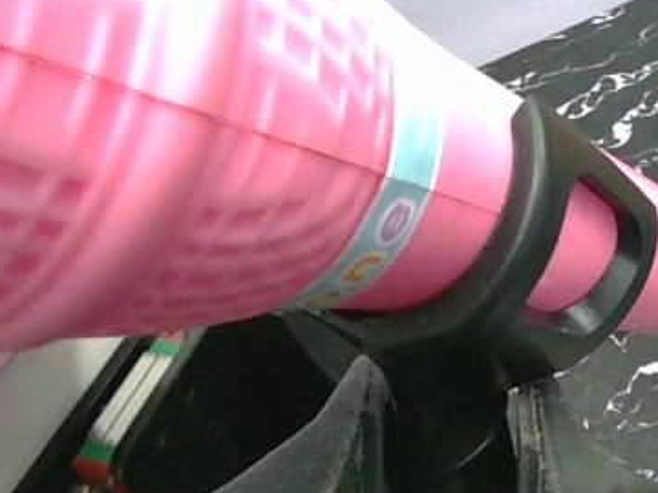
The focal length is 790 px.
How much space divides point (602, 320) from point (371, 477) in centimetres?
5.3

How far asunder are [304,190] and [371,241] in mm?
17

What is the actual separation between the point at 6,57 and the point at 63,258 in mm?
19

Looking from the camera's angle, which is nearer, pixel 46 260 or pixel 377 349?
pixel 46 260

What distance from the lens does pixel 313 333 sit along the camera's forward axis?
0.539 ft

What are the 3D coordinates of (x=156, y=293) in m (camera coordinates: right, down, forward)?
(-0.017, 0.005, 0.087)

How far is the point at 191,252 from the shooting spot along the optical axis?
0.283 ft

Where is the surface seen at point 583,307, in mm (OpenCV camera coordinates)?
(45, 11, 135)

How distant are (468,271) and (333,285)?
21mm

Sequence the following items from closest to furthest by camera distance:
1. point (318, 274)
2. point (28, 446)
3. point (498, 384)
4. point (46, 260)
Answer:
1. point (46, 260)
2. point (318, 274)
3. point (498, 384)
4. point (28, 446)

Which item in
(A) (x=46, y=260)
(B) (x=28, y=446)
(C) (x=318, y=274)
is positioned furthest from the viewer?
(B) (x=28, y=446)

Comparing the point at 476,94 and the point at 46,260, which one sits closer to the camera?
the point at 46,260

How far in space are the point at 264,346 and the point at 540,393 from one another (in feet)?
0.231

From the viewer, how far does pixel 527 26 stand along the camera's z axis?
0.747 metres

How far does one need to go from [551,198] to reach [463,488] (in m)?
0.054

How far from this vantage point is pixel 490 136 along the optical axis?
0.115m

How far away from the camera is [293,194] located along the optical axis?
3.57 inches

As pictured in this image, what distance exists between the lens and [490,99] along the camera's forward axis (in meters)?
0.120

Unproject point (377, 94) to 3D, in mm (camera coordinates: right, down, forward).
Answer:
(6, -19, 99)

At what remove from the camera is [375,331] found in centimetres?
12.2

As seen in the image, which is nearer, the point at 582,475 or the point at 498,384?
the point at 582,475

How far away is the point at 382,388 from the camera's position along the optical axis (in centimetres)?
12.9

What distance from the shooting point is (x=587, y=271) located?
0.437ft
